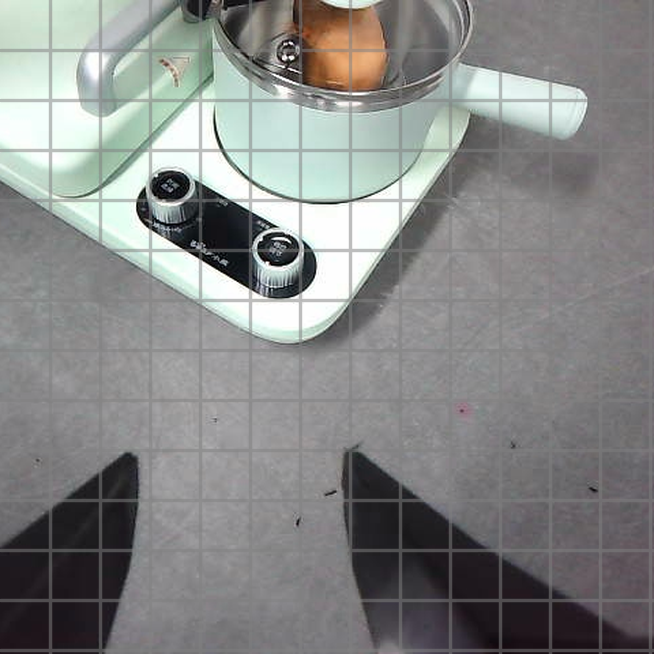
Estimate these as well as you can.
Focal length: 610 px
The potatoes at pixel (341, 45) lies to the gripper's right.
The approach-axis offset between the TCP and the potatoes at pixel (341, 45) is 300 millimeters.
